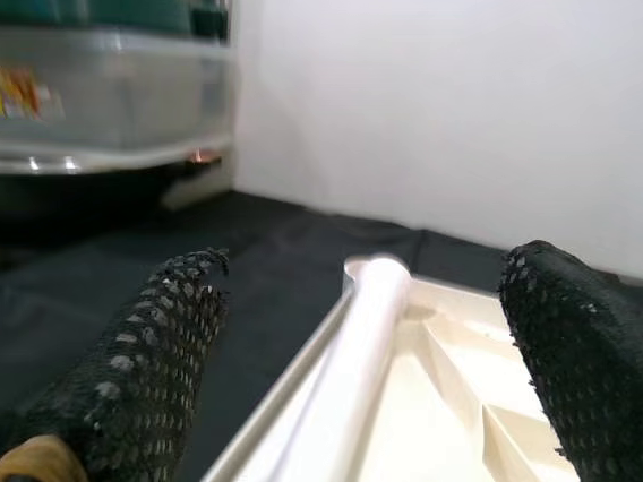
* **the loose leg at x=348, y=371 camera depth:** 24.2 cm
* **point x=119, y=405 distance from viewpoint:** 5.8 cm
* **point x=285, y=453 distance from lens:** 21.4 cm
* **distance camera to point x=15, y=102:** 52.0 cm
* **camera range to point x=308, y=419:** 22.4 cm
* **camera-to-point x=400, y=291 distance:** 32.2 cm
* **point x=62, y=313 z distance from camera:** 37.3 cm
